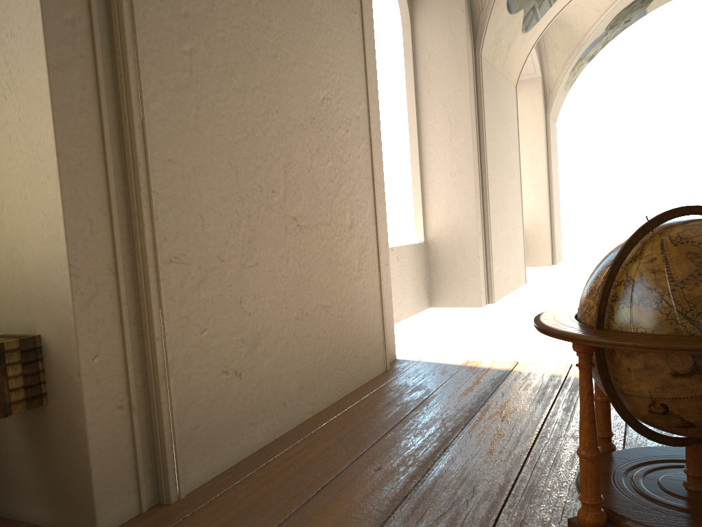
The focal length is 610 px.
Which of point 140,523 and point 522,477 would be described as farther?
point 522,477

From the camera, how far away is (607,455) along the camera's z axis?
3014 mm

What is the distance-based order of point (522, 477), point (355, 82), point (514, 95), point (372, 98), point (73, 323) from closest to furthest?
1. point (73, 323)
2. point (522, 477)
3. point (355, 82)
4. point (372, 98)
5. point (514, 95)

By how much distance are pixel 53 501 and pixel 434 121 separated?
27.6 feet

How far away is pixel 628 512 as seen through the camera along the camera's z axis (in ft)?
7.98

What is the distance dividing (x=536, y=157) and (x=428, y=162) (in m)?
7.91

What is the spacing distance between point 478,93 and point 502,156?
1.71 m

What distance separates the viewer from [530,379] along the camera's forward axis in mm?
5402

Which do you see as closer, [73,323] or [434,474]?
[73,323]

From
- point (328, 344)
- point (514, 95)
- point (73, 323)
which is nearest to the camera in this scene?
point (73, 323)

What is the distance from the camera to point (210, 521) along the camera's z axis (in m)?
3.13

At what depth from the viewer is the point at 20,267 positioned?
3093 mm

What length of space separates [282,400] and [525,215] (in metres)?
14.2

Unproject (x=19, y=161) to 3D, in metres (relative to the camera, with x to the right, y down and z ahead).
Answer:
(-1.64, -0.57, 3.02)

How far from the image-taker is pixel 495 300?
10.5 m

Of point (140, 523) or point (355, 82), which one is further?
point (355, 82)

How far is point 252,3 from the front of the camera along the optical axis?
13.9ft

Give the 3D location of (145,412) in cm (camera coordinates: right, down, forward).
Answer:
(-113, 76, 335)

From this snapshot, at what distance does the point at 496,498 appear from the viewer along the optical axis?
3.16m

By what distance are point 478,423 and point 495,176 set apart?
24.1ft

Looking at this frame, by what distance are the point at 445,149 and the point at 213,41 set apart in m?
6.73

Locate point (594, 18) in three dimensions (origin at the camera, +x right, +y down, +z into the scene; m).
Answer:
(6.20, -6.53, 15.46)

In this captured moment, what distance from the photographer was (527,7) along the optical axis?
443 inches
